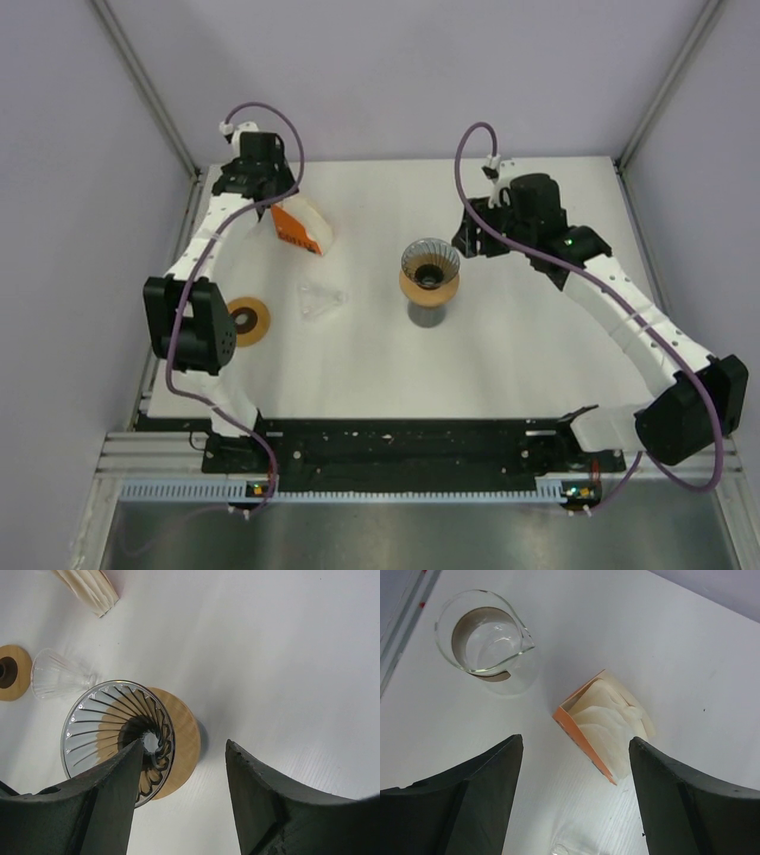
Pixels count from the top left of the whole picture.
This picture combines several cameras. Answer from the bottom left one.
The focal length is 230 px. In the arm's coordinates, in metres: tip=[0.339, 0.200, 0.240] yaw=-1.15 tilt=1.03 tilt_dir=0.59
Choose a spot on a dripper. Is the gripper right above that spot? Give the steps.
Dripper: pixel (112, 730)
Going straight down, the gripper lands at: (224, 745)
Error right in the image ≈ -0.101 m
Error up in the image ≈ 0.016 m
Image right, in the arm's axes = (cos(yaw), sin(yaw)) = (cos(-1.15), sin(-1.15)) = (0.408, -0.913)
Image up, in the arm's axes = (-sin(yaw), cos(yaw)) = (0.913, 0.408)
Move = error right × image right + error up × image up = -0.101 × (0.408, -0.913) + 0.016 × (0.913, 0.408) = (-0.027, 0.099) m
Target = tip + move = (0.339, 0.200) + (-0.027, 0.099) = (0.312, 0.299) m
Distance to move = √((-0.027)² + 0.099²) = 0.103 m
Lined up (within 0.02 m)? 0.103 ≥ 0.02, so no
